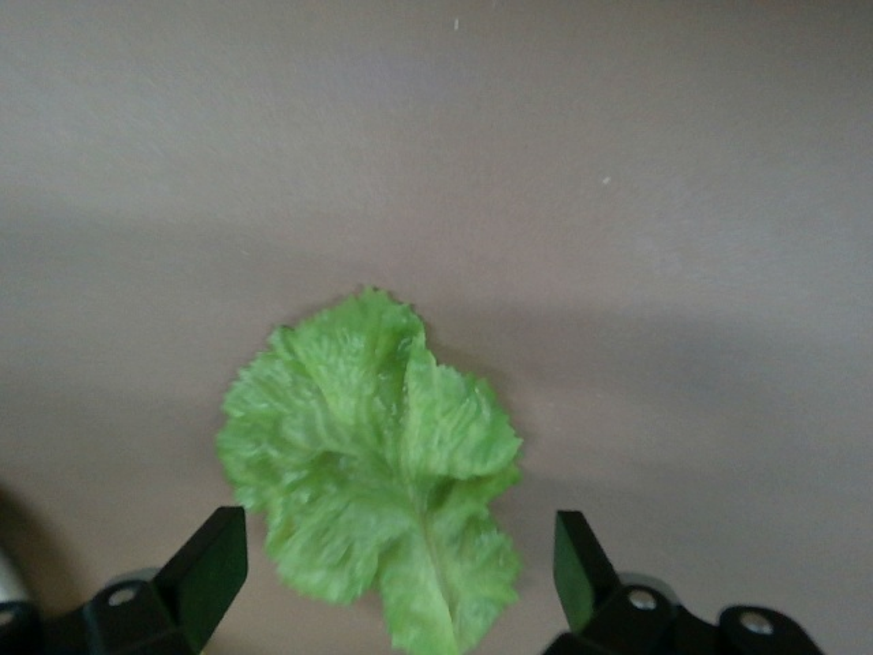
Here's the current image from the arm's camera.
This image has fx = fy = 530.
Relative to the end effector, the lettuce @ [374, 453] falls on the left.
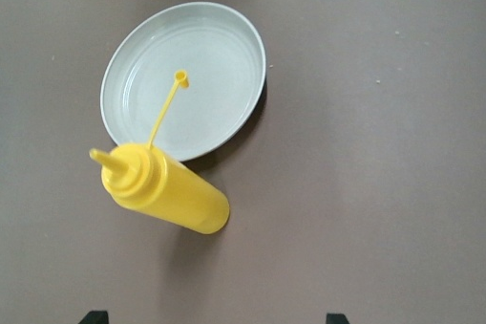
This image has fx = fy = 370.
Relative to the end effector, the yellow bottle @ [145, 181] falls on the left.
